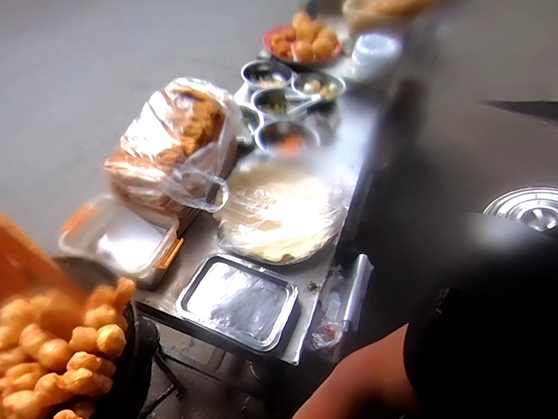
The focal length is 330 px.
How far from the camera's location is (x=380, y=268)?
4.670ft

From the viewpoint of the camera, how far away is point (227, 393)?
4.224 ft

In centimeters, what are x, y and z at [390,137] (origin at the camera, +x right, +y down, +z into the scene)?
(43.8, -28.3, 129.8)

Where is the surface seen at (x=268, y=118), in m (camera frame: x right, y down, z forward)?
(-0.041, -0.351, 1.274)

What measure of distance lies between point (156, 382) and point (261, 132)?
3.289 feet

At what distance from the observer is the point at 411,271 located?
144.8 centimetres

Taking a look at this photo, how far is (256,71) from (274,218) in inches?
36.09

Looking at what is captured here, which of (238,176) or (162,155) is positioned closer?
(162,155)

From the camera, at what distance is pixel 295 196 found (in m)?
1.017

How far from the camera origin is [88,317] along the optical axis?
47.8cm

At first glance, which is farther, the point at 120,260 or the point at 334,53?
the point at 334,53

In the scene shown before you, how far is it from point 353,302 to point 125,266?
59.7 cm

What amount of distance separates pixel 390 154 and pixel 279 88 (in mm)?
574

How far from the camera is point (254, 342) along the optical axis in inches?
28.46

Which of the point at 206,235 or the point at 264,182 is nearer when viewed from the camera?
the point at 206,235

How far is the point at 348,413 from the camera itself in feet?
1.220

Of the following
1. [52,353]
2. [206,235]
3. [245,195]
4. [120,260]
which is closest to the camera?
[52,353]

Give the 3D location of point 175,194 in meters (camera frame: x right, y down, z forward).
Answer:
(-0.241, -0.036, 0.776)

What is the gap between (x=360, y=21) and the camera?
171.8 centimetres

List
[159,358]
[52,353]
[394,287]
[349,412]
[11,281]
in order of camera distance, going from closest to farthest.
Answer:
[349,412]
[52,353]
[11,281]
[159,358]
[394,287]

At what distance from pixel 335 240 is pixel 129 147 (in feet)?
1.972

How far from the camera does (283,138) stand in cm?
116.4

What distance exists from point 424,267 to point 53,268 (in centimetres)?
134.4
